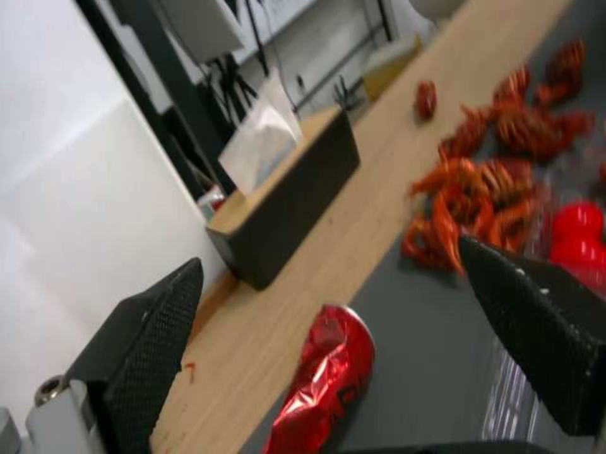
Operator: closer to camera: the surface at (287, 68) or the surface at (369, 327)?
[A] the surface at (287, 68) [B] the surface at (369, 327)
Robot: [B] the surface at (369, 327)
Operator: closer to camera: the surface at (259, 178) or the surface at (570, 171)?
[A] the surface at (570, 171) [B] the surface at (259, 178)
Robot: [A] the surface at (570, 171)
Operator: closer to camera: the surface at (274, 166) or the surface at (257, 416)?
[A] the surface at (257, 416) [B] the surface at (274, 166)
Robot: [A] the surface at (257, 416)
